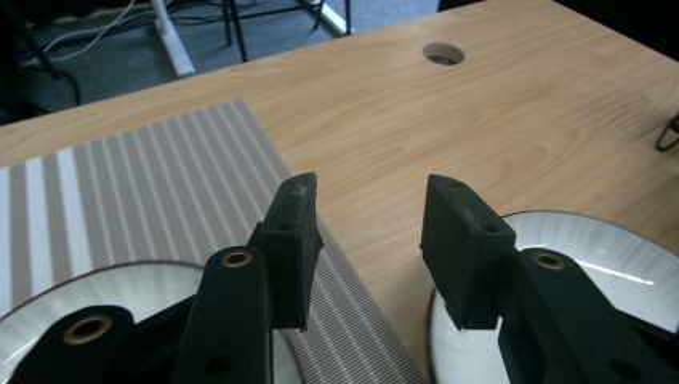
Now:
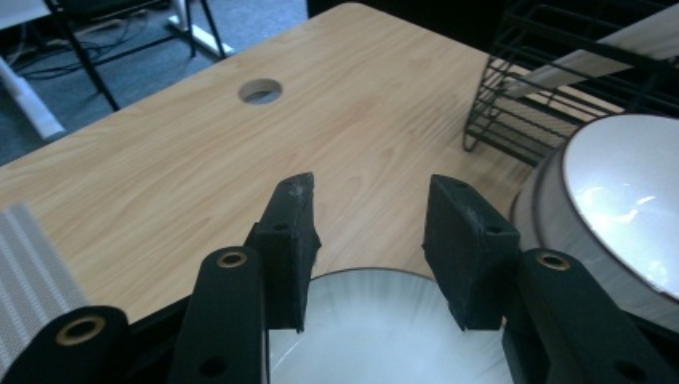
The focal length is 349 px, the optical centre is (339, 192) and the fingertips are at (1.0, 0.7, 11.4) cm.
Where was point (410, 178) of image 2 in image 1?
[597, 160]
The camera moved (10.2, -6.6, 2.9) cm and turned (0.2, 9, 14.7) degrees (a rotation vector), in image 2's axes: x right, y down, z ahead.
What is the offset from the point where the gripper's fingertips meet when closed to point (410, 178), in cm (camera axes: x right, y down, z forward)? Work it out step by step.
Match in image 1: (597, 160)
Lens distortion: small
With the camera's turn undone = (597, 160) rotated by (-0.2, -9, -14.7) degrees = (507, 112)
Disparity in x = 507 - 410 = 97 px
Pixels from centre = 507 - 339 = 168 px
Depth = (focal length * move right - pixels from centre * move ahead) / disparity = (349 * 10.2 - 168 * 2.9) / 97 = (3559.8 - 487.2) / 97 = 3072.6 / 97 = 31.7 cm
Right of the camera = (x - centre x) * depth / focal length = (410 - 339) * 31.7 / 349 = 6.4 cm
Down from the camera = (y - centre y) * depth / focal length = (178 - 192) * 31.7 / 349 = -1.3 cm
Offset = (right, down, depth) - fingertips = (6.4, -1.3, 31.7) - (1.0, 0.7, 11.4) = (5.4, -2.0, 20.3) cm
Would closing now pinch that exact spot? no
